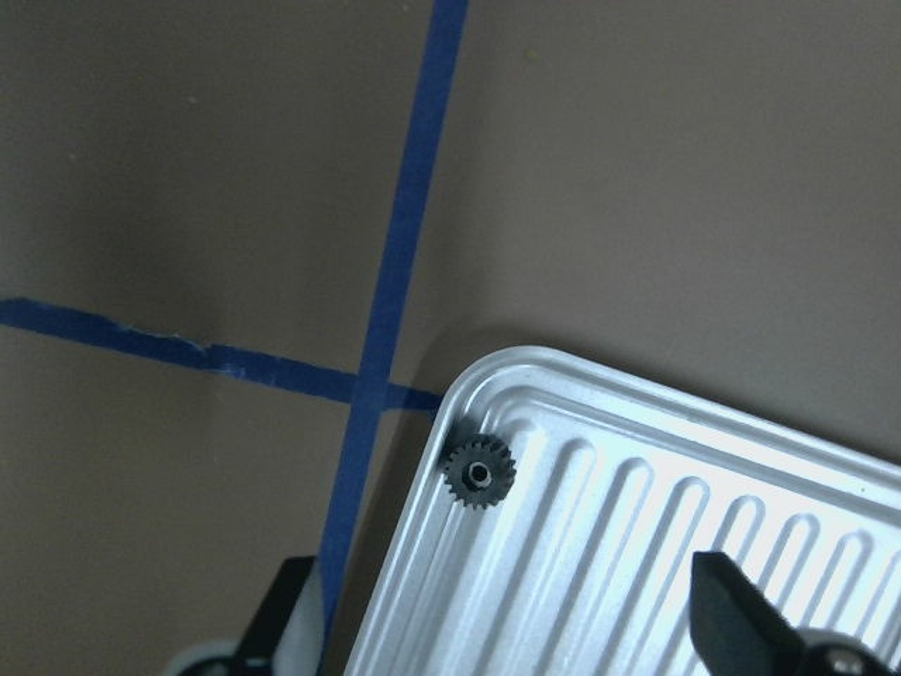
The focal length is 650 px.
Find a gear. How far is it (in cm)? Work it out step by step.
Pixel: (480, 472)
Edge pixels: (451, 489), (509, 455)
Size in pixels = √((509 - 451)² + (489 - 455)²) = 67 px
Actual size ≈ 2.1 cm
Distance from the camera = focal length · actual size / size in pixels = 650 · 2.1 / 67 = 20.4 cm
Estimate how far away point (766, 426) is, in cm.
21.0
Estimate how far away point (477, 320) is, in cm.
20.9
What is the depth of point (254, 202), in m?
0.202
